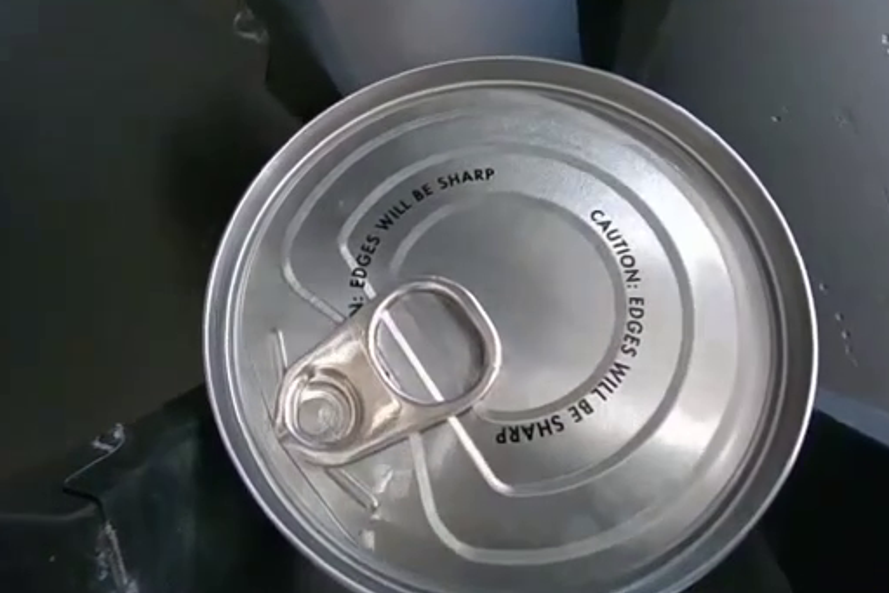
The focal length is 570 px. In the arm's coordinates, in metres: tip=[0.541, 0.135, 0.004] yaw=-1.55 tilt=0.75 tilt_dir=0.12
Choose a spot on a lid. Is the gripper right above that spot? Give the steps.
Lid: at (503, 179)
Where the gripper would land: (507, 383)
Gap right in the image ≈ 0.001 m
Gap up in the image ≈ 0.026 m
Image right, in the arm's axes = (cos(yaw), sin(yaw)) = (cos(-1.55), sin(-1.55)) = (0.021, -1.000)
Image up, in the arm's axes = (-sin(yaw), cos(yaw)) = (1.000, 0.021)
Move = gap right · image right + gap up · image up = 0.001 · (0.021, -1.000) + 0.026 · (1.000, 0.021) = (0.026, 0.000) m
New position = tip + move = (0.541, 0.135) + (0.026, 0.000) = (0.567, 0.135) m
Length of the move = √(0.026² + 0.000²) = 0.026 m
Lined up (within 0.02 m)? 0.026 ≥ 0.02, so no
